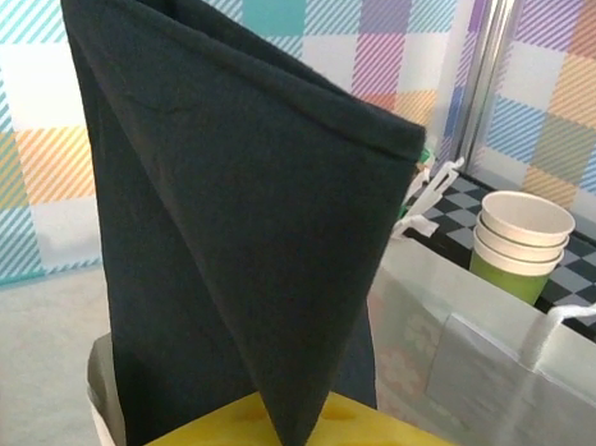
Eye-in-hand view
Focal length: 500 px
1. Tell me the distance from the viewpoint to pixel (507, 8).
76.9 cm
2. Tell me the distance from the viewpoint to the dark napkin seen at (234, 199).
6.2 cm
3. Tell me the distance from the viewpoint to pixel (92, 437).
40.3 cm
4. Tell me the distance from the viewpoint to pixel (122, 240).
10.1 cm
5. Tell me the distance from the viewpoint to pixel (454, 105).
86.0 cm
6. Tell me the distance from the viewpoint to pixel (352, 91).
73.1 cm
